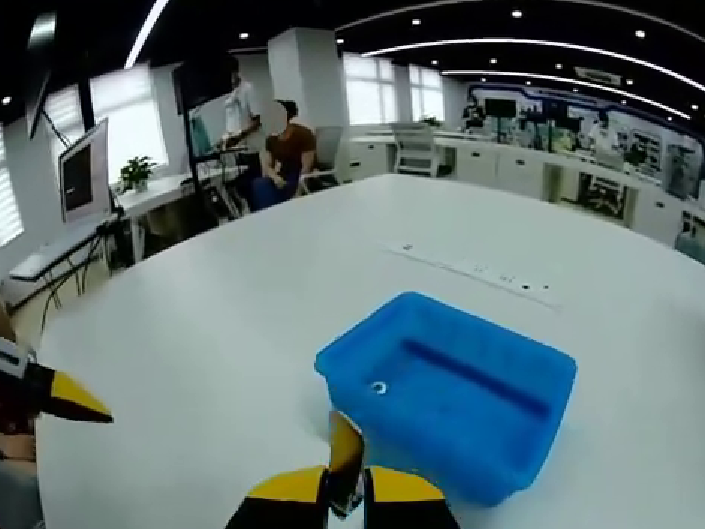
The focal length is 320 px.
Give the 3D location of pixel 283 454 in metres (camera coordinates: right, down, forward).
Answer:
(-0.050, 0.137, 0.197)

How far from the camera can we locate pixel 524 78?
4.042 meters

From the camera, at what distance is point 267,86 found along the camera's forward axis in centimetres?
378.3

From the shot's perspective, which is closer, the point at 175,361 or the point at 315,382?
the point at 315,382

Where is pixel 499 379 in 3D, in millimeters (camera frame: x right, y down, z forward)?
(125, 93, 234)

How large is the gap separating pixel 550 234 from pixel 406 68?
5.285m

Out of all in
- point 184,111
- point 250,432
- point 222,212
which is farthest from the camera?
point 222,212

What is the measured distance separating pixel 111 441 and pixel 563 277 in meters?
0.591

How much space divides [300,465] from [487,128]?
444.7 cm

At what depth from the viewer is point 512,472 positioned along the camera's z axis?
0.125m

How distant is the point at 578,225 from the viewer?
0.596 metres

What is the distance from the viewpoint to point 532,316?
0.321 m

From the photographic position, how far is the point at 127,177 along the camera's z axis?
7.234 feet

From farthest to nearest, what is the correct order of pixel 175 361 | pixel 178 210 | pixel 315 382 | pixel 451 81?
pixel 451 81 > pixel 178 210 > pixel 175 361 > pixel 315 382

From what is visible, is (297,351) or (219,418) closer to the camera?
(219,418)

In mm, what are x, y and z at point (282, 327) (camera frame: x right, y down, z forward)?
(-78, 69, 339)

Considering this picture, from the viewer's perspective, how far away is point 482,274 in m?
0.413

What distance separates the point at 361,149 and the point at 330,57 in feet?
5.929

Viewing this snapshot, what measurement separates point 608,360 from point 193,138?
1924mm

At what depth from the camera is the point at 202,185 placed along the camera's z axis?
1738 millimetres

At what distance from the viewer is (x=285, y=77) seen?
11.321 ft

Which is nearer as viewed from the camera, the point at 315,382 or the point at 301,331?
the point at 315,382

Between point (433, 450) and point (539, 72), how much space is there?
18.509 ft
